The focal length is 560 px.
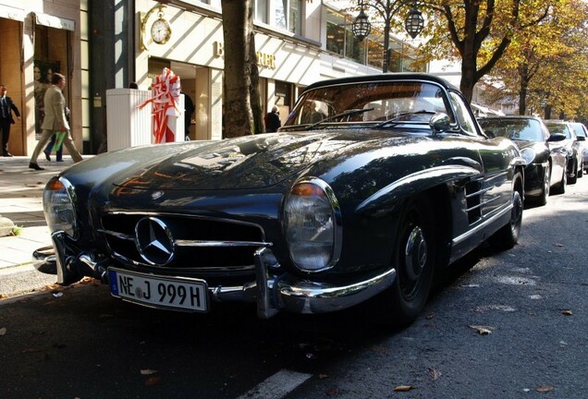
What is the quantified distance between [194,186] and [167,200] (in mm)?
154

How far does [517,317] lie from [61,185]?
2939 mm

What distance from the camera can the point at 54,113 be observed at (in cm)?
980

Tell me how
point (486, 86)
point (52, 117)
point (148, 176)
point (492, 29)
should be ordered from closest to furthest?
point (148, 176) < point (52, 117) < point (492, 29) < point (486, 86)

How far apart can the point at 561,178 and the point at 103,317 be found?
9863 millimetres

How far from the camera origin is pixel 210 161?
3.21 metres

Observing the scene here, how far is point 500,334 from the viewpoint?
10.6ft

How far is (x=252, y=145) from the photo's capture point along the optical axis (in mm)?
3539

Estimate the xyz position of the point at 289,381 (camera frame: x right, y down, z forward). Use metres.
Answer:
(-0.02, 0.85, 2.59)

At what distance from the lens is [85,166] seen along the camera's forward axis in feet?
11.7

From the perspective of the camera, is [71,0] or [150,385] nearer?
[150,385]

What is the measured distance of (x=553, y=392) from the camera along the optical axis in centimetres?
252

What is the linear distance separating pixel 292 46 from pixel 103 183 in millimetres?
20598

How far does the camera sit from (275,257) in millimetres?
2541

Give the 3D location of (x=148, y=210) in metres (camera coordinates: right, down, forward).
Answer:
(-0.73, 0.05, 2.81)

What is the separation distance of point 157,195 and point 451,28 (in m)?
16.5

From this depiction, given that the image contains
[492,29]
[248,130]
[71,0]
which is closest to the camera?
[248,130]

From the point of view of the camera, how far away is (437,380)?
2629mm

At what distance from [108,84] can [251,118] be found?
8922 millimetres

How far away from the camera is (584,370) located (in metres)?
2.75

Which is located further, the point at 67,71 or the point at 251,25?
the point at 67,71

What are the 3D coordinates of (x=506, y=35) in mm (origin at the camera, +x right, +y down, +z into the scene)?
(6279, -4856, 16469)

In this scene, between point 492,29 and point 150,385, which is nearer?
point 150,385
